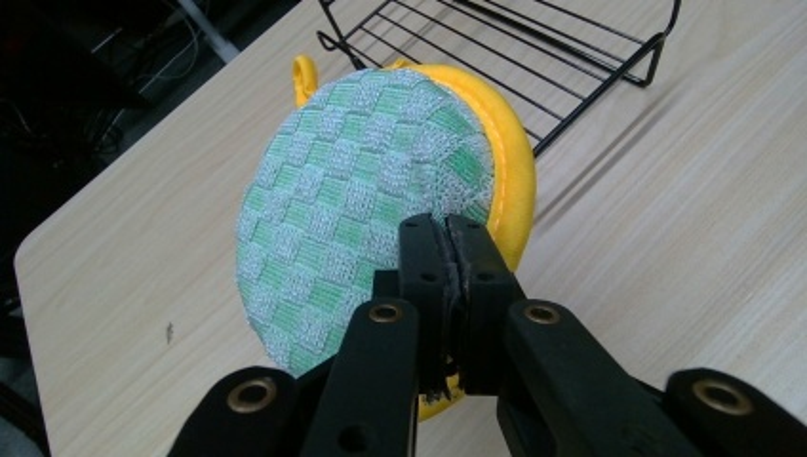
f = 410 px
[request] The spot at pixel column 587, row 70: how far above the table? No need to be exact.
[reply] 0 cm.
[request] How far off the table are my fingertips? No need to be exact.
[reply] 13 cm.
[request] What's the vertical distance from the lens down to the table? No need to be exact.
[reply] 24 cm.
